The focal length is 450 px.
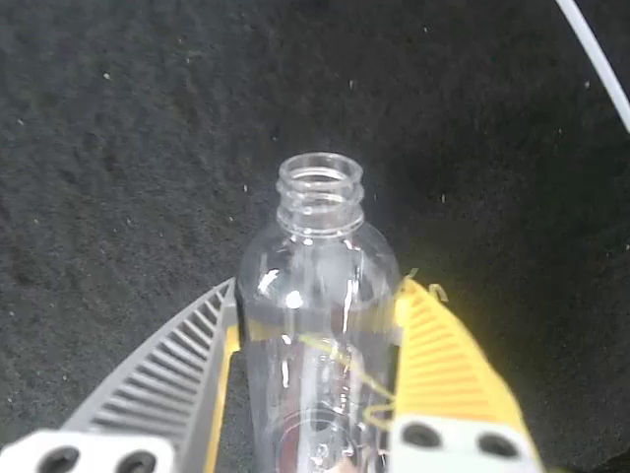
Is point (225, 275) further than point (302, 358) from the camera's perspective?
Yes

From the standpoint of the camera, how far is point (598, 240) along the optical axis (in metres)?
0.171

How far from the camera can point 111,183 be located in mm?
165

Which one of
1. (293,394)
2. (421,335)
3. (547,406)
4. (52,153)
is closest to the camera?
(421,335)

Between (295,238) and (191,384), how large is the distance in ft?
0.152

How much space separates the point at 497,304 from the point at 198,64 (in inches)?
5.68

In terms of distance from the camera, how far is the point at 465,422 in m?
0.076

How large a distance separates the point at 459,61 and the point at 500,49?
0.014 metres

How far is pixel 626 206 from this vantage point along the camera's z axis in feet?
0.545

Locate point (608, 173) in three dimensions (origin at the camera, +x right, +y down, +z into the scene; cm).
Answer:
(11.1, -2.1, 16.2)

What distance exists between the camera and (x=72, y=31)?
149 millimetres

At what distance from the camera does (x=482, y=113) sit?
0.511ft

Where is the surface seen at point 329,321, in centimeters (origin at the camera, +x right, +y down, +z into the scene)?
(0.7, 2.4, 12.0)

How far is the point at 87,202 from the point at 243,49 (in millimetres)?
81

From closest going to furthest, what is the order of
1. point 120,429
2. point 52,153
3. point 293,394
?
1. point 120,429
2. point 293,394
3. point 52,153

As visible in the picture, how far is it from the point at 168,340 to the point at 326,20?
11.1cm

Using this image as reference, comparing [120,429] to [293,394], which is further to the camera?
[293,394]

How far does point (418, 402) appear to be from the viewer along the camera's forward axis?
0.290 ft

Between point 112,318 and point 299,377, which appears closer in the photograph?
point 299,377

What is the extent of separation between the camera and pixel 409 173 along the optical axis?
0.163 meters

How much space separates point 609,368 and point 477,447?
155 mm

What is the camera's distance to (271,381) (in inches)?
5.18

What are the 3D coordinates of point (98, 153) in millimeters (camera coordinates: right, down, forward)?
(-74, -28, 162)
